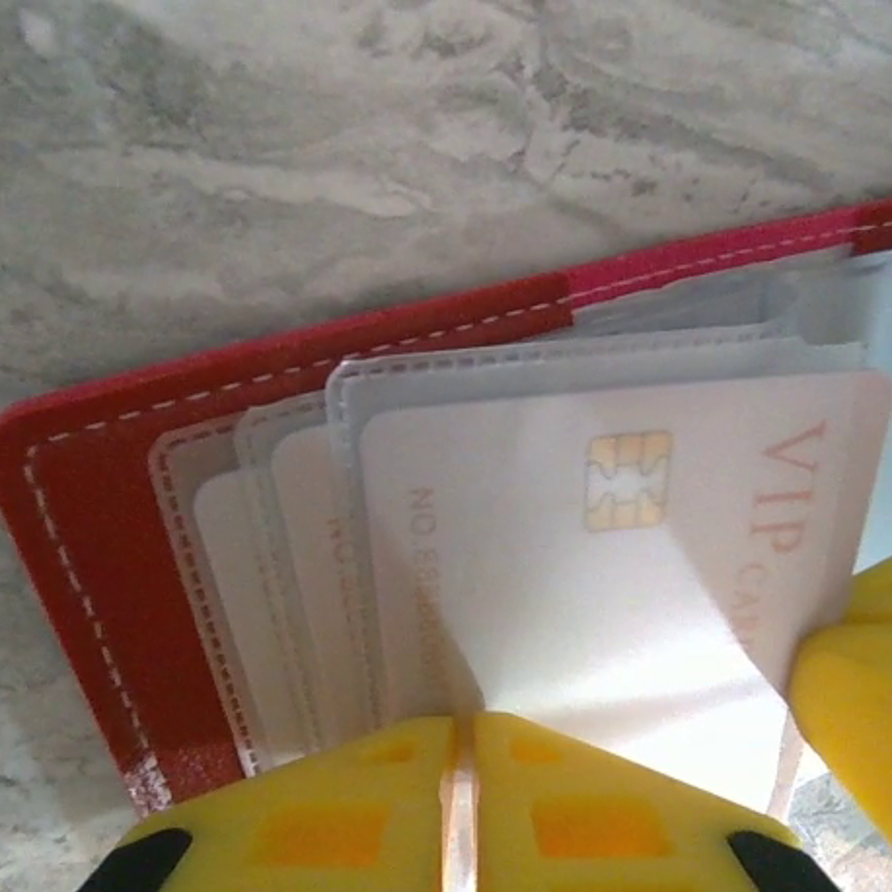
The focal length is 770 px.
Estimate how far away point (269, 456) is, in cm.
7.6
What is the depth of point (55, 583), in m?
0.075
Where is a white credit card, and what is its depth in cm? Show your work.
Location: (585, 554)
Edges: (377, 619), (843, 586)
Apparent span = sqrt((843 - 377)**2 + (619 - 586)**2) = 467 px
Physical span ~ 5.4 cm
Distance from the camera = focal length * physical span / apparent span = 770 * 5.4 / 467 = 8.9 cm
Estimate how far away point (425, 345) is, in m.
0.078
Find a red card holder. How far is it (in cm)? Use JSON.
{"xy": [78, 456], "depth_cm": 7.1}
